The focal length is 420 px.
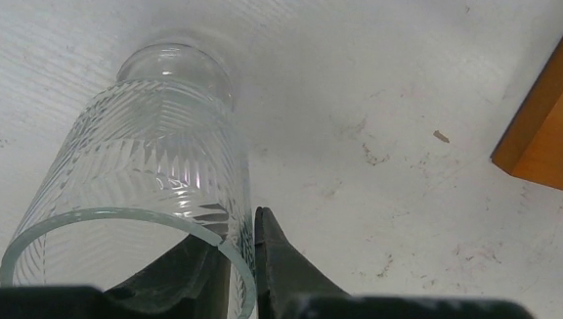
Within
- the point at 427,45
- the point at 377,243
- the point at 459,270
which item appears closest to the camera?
the point at 427,45

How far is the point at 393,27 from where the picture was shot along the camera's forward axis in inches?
8.43

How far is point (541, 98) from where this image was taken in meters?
0.24

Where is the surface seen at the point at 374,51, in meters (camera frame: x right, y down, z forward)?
(0.047, -0.055, 0.217)

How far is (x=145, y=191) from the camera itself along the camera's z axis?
0.10m

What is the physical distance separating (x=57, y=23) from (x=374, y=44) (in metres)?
0.15

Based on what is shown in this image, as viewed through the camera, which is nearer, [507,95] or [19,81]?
[19,81]

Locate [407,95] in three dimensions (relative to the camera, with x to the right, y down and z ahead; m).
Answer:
(0.067, -0.034, 0.232)

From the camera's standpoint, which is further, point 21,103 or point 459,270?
point 459,270

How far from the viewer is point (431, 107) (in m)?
0.24

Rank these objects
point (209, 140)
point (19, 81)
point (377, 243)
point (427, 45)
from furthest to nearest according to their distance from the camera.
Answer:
point (377, 243)
point (427, 45)
point (19, 81)
point (209, 140)

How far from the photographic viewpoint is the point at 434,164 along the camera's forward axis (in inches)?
10.05

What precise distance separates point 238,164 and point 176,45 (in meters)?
0.08

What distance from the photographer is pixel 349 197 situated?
25.4cm

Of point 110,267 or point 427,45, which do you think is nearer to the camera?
point 110,267

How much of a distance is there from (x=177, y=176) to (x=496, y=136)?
0.21m

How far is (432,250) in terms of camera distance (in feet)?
0.94

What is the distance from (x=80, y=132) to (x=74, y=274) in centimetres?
4.5

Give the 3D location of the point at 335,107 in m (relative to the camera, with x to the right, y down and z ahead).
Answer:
(0.028, -0.028, 0.227)

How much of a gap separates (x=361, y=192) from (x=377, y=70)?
0.238 ft

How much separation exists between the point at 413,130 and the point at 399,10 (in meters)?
0.07

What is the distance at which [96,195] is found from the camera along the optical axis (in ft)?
0.33

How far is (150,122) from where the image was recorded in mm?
125
